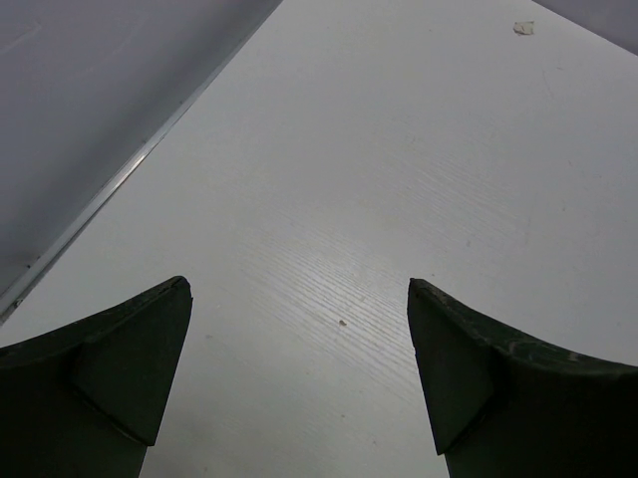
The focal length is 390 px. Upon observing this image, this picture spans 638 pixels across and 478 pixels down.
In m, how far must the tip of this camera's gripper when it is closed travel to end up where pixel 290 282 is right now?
0.220

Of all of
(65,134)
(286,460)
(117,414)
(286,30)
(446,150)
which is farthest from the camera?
(286,30)

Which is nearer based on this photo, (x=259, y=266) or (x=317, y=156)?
(x=259, y=266)

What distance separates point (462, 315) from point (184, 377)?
293 mm

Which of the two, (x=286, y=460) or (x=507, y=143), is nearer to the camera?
(x=286, y=460)

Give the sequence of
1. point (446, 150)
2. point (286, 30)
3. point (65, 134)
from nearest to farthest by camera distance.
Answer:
1. point (65, 134)
2. point (446, 150)
3. point (286, 30)

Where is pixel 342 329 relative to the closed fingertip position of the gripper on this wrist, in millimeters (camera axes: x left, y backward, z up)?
(-34, -210, -63)

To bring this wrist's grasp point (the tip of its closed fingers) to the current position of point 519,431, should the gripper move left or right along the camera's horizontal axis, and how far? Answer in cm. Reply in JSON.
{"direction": "right", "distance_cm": 4.2}

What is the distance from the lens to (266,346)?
350 millimetres

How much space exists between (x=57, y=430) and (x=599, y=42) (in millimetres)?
660

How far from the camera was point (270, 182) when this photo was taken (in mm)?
396

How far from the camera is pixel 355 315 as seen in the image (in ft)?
1.195

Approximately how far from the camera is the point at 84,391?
0.268 ft

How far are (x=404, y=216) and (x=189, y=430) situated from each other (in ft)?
0.913

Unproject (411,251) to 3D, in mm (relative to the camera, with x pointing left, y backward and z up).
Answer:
(-99, -387, -9)

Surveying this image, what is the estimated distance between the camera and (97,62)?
1.107ft

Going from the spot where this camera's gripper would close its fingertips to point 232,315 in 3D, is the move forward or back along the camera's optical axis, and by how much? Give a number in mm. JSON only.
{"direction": "forward", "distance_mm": 206}

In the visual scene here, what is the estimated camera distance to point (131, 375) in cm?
10.2

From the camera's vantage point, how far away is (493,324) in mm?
97

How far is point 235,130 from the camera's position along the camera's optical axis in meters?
0.411

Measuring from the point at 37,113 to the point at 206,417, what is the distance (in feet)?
0.941

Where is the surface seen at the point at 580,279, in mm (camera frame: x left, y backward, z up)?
(-274, -395, -37)

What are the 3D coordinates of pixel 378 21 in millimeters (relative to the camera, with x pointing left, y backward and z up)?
(-81, -471, 269)

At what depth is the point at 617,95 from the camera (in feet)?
1.544

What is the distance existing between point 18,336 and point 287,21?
42.9 centimetres

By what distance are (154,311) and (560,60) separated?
56.5cm

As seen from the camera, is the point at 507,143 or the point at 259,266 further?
the point at 507,143
